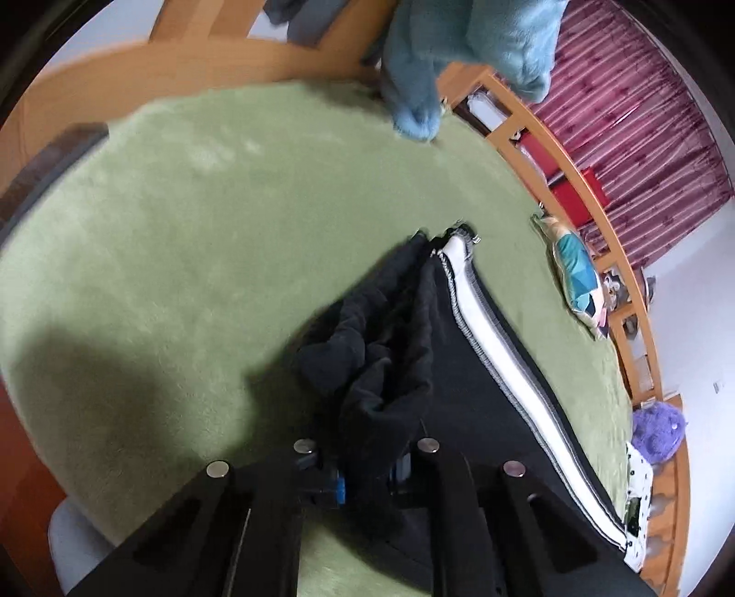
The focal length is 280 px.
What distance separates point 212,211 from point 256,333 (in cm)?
7.6

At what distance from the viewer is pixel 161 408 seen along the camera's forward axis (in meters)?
0.087

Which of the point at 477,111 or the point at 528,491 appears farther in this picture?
the point at 477,111

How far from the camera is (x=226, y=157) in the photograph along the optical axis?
0.156 meters

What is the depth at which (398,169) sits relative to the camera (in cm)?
30.0

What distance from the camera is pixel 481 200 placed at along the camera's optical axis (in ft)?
1.490

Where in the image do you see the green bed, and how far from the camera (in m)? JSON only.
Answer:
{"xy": [193, 239], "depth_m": 0.123}

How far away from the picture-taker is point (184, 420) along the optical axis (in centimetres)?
9.1

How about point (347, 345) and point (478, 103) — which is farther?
point (478, 103)

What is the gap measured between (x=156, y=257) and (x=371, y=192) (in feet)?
0.626

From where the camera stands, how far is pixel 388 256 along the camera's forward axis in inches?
8.31

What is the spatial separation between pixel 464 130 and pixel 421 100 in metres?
0.488

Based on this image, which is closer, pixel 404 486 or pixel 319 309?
pixel 404 486

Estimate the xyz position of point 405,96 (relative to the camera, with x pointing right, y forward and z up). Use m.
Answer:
(0.073, 0.376, 0.388)

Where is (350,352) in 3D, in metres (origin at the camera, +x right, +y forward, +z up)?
(-0.006, 0.129, -0.015)

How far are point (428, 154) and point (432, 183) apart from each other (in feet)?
0.333

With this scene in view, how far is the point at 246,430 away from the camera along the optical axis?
0.344 ft

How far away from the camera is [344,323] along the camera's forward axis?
146 millimetres
